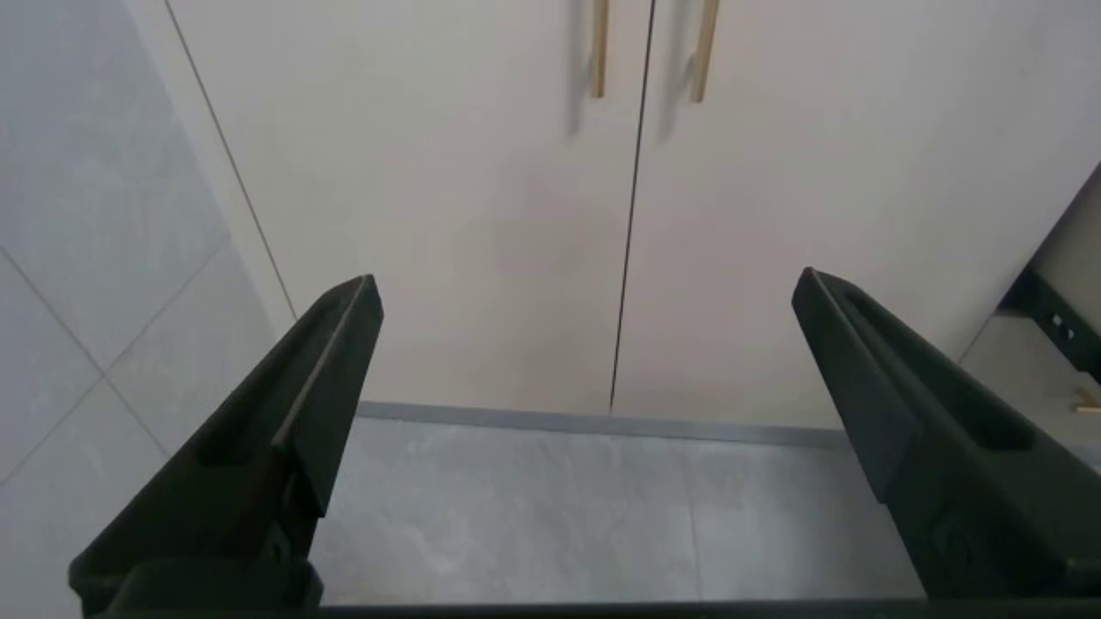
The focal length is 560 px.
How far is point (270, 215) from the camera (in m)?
0.580
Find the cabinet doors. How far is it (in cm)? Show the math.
Pixel: (645, 205)
Opposite edges: (633, 214), (1060, 214)
Size in the image = 1060 - 633 = 427 px
Physical size ≈ 40.2 cm
Depth = focal length × physical size / size in the image = 560 × 40.2 / 427 = 52.7 cm
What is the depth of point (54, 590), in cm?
40.7
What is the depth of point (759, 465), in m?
0.862
